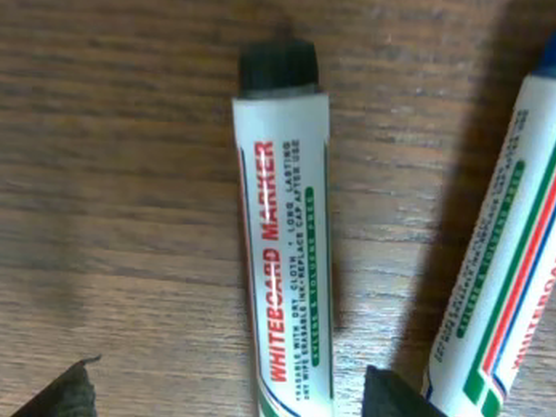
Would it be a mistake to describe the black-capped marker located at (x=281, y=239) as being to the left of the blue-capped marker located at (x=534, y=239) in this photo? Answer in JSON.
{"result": "no"}
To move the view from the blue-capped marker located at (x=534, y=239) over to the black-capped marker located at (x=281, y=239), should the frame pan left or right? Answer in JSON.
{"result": "left"}
